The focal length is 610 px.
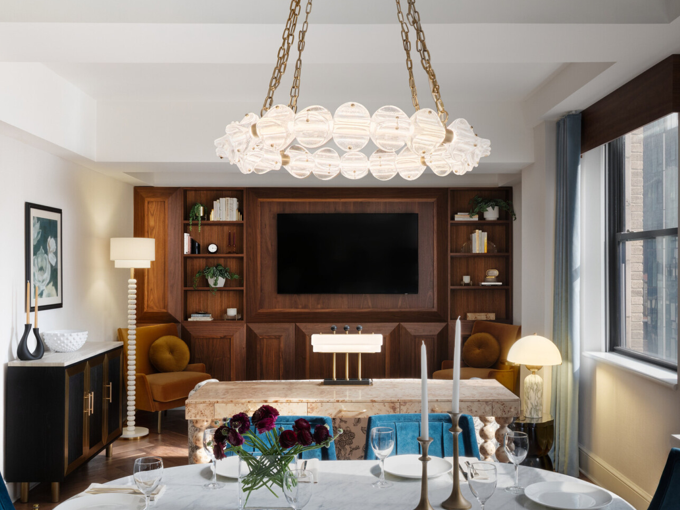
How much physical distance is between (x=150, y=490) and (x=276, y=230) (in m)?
4.77

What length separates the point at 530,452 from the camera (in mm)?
3565

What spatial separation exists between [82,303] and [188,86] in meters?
1.96

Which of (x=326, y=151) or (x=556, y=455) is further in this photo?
(x=556, y=455)

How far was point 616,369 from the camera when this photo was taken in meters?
3.65

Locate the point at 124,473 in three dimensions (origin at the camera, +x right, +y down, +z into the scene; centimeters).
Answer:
(-150, 153, 423)

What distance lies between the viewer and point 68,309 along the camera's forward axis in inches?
184

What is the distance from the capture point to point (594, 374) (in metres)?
3.96

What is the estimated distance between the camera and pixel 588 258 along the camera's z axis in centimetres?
409

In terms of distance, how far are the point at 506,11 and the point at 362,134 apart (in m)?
0.99

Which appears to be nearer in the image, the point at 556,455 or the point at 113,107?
the point at 556,455

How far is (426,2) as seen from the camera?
103 inches

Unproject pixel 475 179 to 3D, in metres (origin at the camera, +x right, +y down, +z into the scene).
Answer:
(1.35, -0.75, 5.98)

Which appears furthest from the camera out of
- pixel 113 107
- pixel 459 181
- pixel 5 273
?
pixel 459 181

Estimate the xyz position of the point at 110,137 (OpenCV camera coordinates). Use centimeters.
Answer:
(-178, -91, 481)

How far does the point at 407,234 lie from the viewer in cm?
623

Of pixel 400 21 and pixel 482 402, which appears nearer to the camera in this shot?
pixel 400 21

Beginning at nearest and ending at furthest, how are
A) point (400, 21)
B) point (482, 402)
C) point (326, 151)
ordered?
point (400, 21), point (326, 151), point (482, 402)

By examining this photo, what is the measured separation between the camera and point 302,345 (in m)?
6.20

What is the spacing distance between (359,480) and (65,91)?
3.52 metres

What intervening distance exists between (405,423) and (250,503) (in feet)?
3.06

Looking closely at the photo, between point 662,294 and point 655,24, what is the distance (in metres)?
1.56

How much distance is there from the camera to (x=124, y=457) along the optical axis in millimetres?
4632
